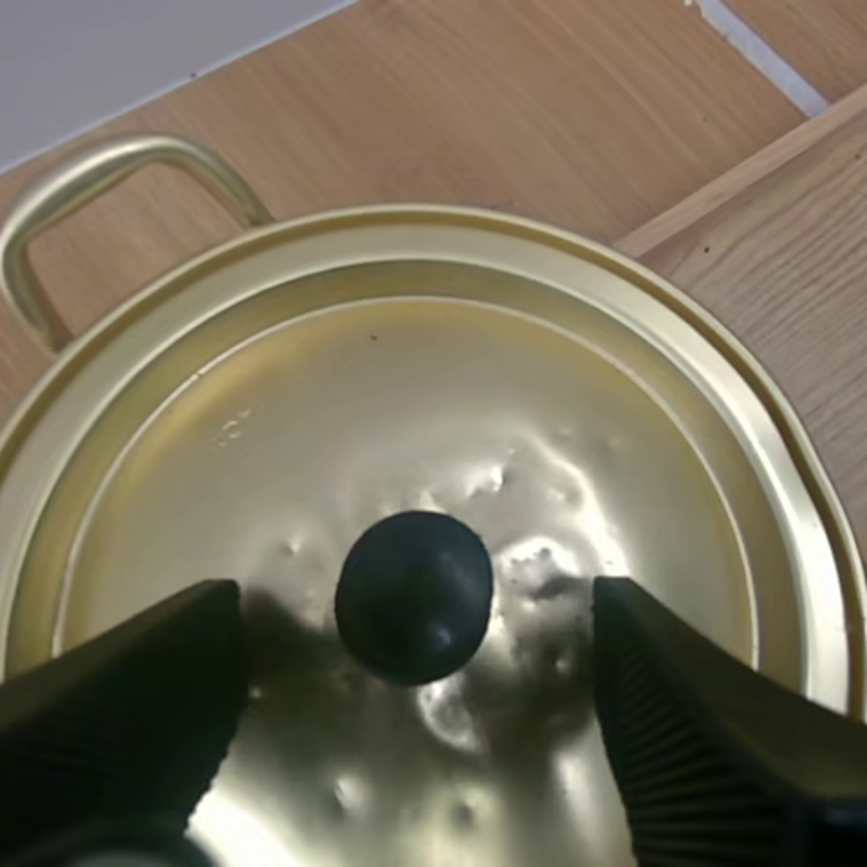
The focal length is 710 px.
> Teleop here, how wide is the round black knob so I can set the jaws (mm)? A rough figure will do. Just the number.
23
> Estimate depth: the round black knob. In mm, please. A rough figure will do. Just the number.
103
